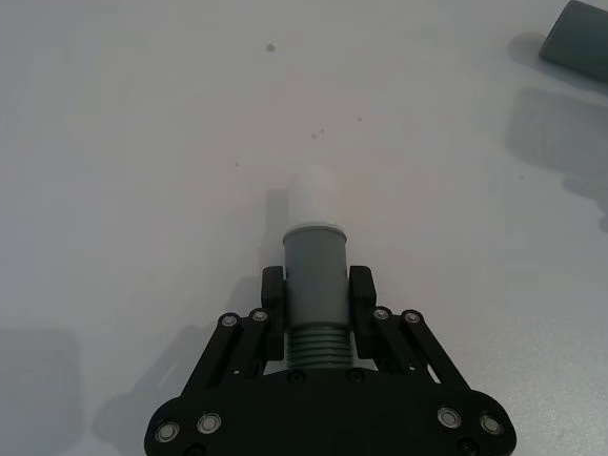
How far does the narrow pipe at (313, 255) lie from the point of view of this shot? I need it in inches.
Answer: 6.3 inches
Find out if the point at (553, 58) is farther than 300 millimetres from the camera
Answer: no
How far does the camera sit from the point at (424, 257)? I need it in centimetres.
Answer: 19.4 centimetres
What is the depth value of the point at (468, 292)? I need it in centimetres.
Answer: 19.0 centimetres
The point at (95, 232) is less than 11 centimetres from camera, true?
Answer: no
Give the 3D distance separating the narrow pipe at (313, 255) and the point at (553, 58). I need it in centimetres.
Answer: 18.5 centimetres
